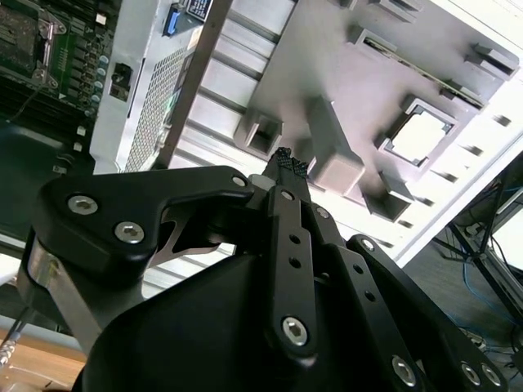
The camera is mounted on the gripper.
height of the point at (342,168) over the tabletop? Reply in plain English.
Its height is 5.6 inches.

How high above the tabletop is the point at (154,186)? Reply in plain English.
It's 10.4 inches up.

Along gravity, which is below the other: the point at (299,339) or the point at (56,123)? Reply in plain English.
It's the point at (56,123).

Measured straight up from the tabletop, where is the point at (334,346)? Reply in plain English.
Its height is 11.7 inches.

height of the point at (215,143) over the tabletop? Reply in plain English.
Its height is 0.0 inches.

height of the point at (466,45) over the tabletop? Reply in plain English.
Its height is 0.0 inches.

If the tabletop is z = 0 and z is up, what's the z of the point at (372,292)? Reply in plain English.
Its height is 11.1 inches.

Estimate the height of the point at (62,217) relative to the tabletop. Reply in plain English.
Its height is 11.3 inches.

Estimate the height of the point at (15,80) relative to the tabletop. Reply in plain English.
Its height is 0.7 inches.

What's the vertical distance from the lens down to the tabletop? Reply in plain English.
It's 13.3 inches up.

